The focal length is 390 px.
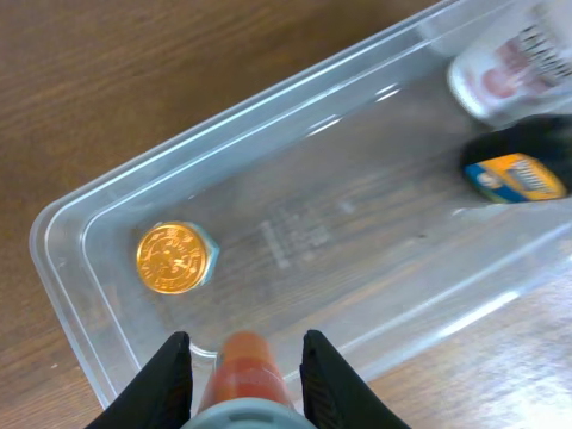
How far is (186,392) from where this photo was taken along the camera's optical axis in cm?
8.4

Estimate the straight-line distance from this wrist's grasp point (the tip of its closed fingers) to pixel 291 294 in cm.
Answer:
17.5

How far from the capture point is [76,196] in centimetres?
16.4

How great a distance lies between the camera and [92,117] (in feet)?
0.870

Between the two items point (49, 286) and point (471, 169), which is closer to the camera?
point (49, 286)

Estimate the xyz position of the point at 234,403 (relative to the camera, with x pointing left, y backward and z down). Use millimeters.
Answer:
(9, -67, 33)

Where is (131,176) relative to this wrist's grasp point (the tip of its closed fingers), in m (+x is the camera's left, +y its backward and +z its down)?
(0.062, -0.079, -0.051)

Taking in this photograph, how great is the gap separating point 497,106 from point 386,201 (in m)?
0.092

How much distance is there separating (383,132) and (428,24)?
0.087m

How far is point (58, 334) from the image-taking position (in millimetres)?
252

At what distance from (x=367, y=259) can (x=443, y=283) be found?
56mm

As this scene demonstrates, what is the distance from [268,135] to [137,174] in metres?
0.120

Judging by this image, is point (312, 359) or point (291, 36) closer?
point (312, 359)

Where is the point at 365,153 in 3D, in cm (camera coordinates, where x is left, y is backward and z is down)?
(-5.5, -28.1, -4.4)

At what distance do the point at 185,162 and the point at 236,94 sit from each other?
99 mm

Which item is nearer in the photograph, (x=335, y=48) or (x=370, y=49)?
(x=370, y=49)

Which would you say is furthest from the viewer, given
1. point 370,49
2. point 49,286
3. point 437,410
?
point 437,410

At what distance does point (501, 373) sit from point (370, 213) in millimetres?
142

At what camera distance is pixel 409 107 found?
0.287 m

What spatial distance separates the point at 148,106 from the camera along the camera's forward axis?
269 mm

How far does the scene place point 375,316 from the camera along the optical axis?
0.273 meters

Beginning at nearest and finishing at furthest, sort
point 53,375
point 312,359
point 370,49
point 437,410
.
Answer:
point 312,359
point 370,49
point 53,375
point 437,410

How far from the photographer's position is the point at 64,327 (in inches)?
6.38

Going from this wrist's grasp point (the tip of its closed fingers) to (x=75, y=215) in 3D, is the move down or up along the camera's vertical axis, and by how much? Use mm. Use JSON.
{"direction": "up", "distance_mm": 34}

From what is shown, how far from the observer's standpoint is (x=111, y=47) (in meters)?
0.270

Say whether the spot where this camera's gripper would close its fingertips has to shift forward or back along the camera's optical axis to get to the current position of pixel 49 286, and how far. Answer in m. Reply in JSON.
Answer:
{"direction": "forward", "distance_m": 0.067}

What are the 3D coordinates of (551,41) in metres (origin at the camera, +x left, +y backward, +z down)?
(-0.134, -0.207, -0.088)
